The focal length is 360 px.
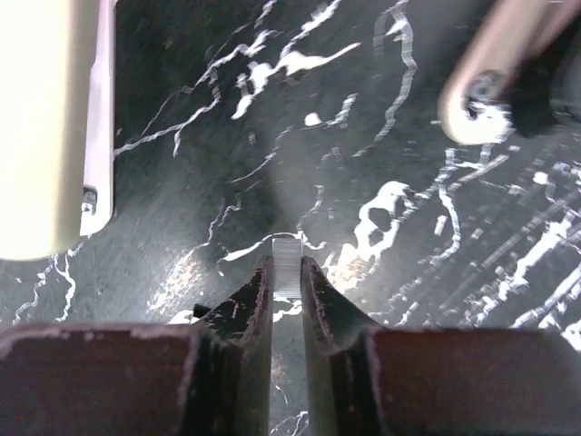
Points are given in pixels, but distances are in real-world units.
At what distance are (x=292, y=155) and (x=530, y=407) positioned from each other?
14.9 cm

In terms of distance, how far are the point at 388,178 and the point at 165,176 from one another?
0.109 meters

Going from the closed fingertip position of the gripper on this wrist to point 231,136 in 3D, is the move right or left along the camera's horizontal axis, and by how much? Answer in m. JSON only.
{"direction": "left", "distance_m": 0.027}

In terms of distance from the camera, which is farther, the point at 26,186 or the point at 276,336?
the point at 276,336

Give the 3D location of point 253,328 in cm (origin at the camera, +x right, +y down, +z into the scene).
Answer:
(-0.9, 2.3, 7.7)

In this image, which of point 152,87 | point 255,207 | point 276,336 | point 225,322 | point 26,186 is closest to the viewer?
point 225,322

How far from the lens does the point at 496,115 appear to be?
17.4 cm

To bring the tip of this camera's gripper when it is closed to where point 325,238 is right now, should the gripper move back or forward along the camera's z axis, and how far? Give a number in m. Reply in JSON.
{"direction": "forward", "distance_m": 0.035}

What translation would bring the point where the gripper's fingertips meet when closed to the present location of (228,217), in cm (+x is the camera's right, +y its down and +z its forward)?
(-3.0, -2.1, 2.2)

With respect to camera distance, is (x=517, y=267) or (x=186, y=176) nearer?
(x=186, y=176)

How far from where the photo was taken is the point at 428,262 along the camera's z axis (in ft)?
0.654

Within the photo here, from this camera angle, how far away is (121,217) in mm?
162

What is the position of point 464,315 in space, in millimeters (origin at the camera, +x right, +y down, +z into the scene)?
(103, 57, 214)

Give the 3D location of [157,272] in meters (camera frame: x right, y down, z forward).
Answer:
(-0.066, 0.025, 0.172)

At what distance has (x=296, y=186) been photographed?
0.174 m

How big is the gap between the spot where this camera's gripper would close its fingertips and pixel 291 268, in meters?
0.003

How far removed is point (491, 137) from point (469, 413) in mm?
187

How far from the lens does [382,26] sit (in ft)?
0.533

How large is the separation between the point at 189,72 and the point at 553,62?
0.467ft

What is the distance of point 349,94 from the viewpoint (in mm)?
168

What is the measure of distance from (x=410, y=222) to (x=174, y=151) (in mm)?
125

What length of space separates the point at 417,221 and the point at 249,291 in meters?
0.120

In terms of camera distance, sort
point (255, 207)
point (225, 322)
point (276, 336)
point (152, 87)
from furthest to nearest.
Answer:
point (276, 336) > point (255, 207) > point (152, 87) > point (225, 322)

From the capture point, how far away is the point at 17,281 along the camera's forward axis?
16.1 cm

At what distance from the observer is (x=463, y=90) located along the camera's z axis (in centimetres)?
17.0

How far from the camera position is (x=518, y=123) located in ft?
0.462

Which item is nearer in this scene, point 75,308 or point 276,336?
point 75,308
